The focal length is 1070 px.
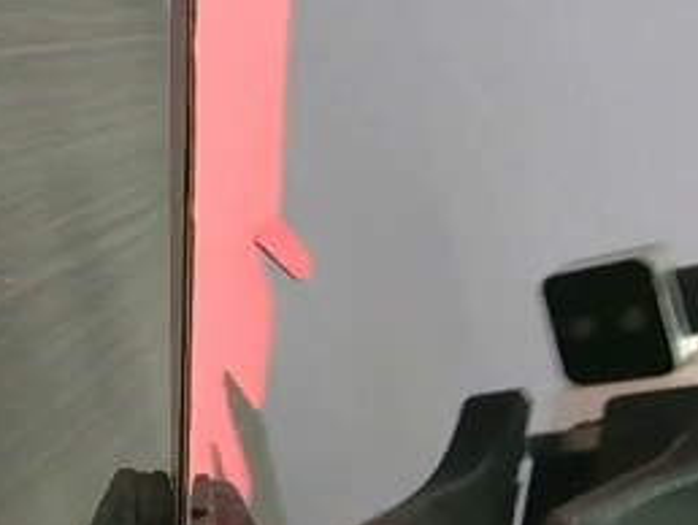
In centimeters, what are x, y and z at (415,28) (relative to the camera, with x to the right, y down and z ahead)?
(3.6, -13.4, 64.2)

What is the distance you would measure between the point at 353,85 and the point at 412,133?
0.150ft

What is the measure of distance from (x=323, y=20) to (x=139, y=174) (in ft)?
0.589

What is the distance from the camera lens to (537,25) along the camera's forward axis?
24.80 inches

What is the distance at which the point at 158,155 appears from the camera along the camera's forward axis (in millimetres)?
555

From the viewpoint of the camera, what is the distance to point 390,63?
0.647 metres

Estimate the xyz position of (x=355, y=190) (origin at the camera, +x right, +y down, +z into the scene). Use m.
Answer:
(0.002, -0.043, 0.665)

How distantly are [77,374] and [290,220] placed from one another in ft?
0.862

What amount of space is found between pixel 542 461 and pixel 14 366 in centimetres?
19.4

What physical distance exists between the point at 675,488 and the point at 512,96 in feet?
1.324

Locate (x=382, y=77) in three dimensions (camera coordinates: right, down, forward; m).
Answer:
(0.018, -0.108, 0.650)

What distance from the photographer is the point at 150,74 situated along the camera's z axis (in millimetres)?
563

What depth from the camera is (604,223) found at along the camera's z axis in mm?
643

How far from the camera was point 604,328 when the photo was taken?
0.370 meters

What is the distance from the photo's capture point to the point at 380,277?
673 millimetres

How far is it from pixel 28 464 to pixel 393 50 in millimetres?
358

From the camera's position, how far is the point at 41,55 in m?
0.450

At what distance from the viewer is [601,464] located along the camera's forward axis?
1.094 ft
